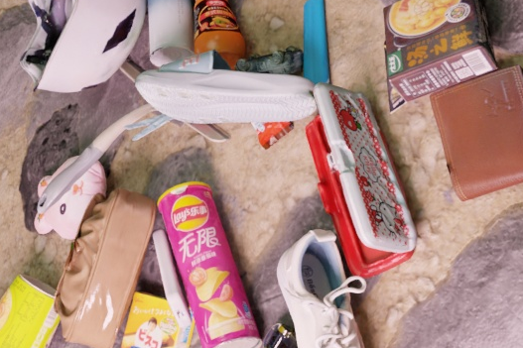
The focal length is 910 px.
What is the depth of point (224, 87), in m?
1.072
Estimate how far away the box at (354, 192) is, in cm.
98.7
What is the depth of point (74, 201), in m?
1.286
